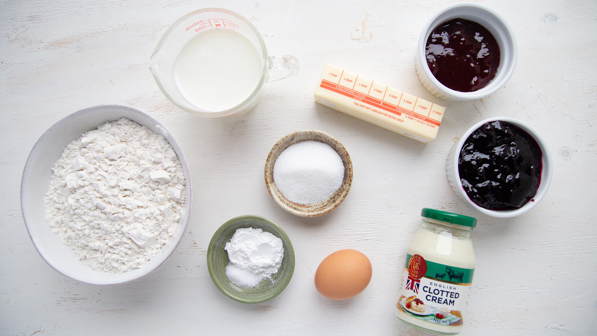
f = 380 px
**Need depth of the glass measuring jug at (216, 63) from the camera. [centimetres] Number only.**
34

**Checking: how far is the surface at (85, 58) from my camera right now in centimetres? Number only.**
39

**Looking at this photo, what's the depth of the stick of butter at (379, 104) in centimetres? Number only.**
36

**Distance of the green ceramic bowl at (223, 261) relative to the white ceramic bowl at (44, 176) in centimetres? Number only.**
18

**What's the camera depth reading for the white ramekin with dark jam at (501, 167) in centimetres? Number only.**
33

**How far is the white ceramic bowl at (44, 176) from me, looking through this camera in centimetres? Number only.**
34

